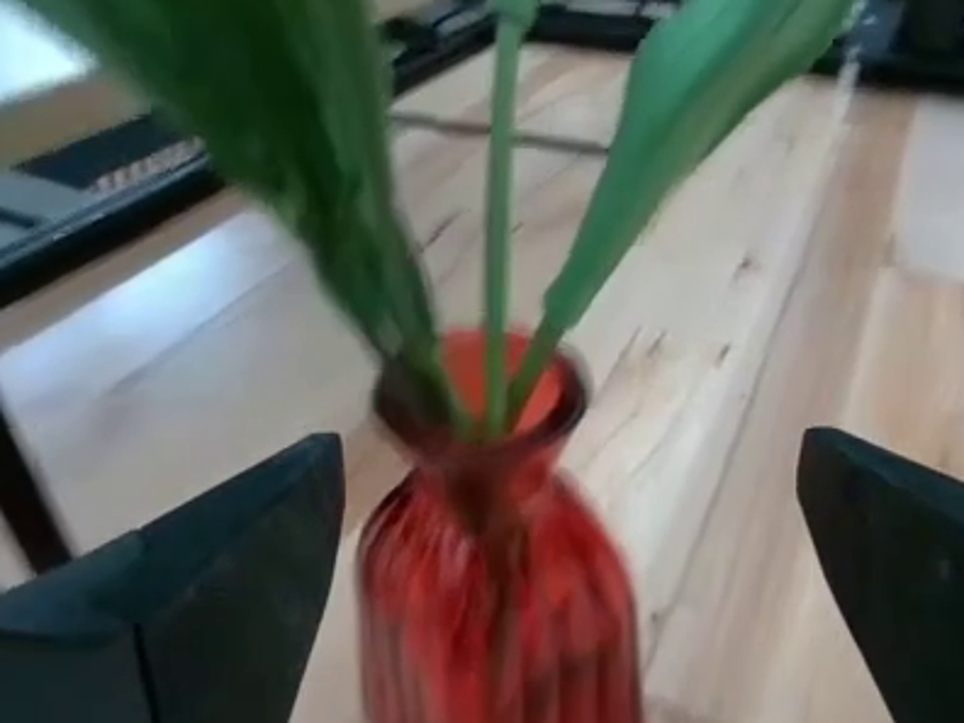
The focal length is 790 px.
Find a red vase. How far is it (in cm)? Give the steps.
Pixel: (497, 612)
Opposite edges: (358, 577), (617, 555)
Size in pixels = √((617 − 358)² + (577 − 555)²) = 260 px
Physical size ≈ 5.1 cm
Distance = focal length × physical size / size in pixels = 790 × 5.1 / 260 = 15.5 cm
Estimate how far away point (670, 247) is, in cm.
39.8
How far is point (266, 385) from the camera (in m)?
0.31
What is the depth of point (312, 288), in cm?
37.6
